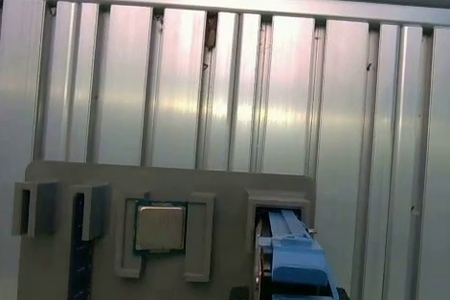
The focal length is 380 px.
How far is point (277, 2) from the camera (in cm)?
27.9
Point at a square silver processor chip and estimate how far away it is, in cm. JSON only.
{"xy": [161, 222], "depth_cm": 25.8}
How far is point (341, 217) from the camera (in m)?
0.276
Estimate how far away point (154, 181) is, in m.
0.267
